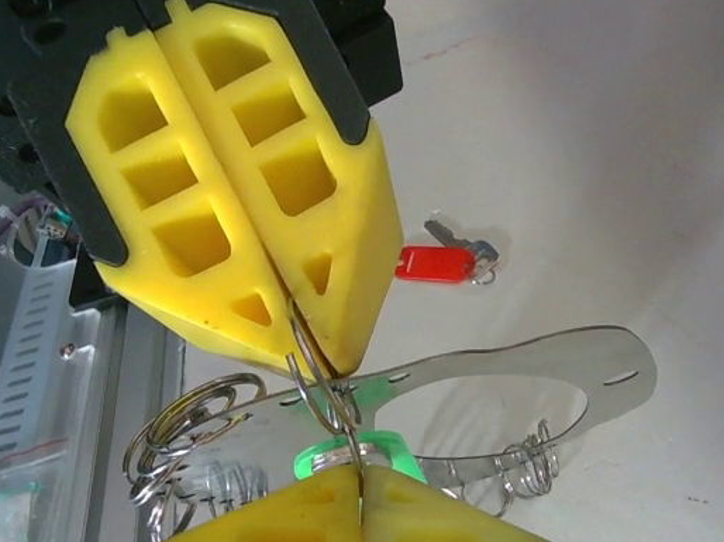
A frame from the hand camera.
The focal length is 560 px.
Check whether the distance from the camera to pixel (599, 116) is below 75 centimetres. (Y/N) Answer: Y
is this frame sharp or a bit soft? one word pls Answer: Soft
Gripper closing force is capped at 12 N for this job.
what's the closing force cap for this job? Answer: The closing force is capped at 12 N.
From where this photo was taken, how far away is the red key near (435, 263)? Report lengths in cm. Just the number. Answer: 30.9
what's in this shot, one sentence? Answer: Yellow gripper fingers are holding a thin metal wire piece over a pale surface, with a flat see-through or metallic plate carrying metal rings, a green part, and a key with a red tag nearby.
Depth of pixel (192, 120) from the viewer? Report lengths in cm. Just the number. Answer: 8.8
